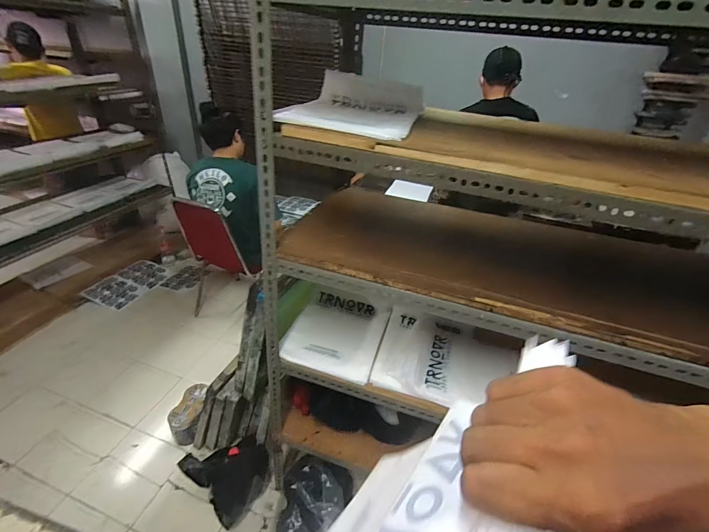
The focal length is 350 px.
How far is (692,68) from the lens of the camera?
5.360ft

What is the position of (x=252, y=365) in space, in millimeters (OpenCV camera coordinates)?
(-322, 314, 1092)

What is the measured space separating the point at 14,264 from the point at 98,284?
1.360 ft

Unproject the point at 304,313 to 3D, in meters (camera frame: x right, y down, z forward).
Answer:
(-0.161, 0.154, 1.124)

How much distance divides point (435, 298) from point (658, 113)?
1930 mm

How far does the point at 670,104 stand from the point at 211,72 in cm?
262.0

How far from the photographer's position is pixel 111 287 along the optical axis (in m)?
2.248

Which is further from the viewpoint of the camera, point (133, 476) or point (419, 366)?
point (133, 476)

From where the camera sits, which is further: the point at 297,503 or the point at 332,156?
the point at 297,503

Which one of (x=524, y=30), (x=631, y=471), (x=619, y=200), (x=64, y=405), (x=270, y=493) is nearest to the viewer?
(x=631, y=471)

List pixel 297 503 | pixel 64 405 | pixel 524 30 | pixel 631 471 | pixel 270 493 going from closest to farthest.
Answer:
pixel 631 471 → pixel 524 30 → pixel 297 503 → pixel 270 493 → pixel 64 405

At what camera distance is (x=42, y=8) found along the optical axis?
188.4 centimetres

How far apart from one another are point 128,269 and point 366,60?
2.103 meters

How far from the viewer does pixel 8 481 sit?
1280mm

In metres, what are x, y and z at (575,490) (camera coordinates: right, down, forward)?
(0.092, 0.093, 0.144)

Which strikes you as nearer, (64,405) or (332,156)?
(332,156)

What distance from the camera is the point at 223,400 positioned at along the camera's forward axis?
4.002 feet

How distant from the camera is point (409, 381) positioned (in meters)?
0.874

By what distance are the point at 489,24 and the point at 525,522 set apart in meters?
1.023

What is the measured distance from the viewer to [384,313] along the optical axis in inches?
44.33

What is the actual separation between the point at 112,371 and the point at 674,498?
223.1 cm

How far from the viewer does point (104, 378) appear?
5.839ft

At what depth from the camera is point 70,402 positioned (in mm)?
1648
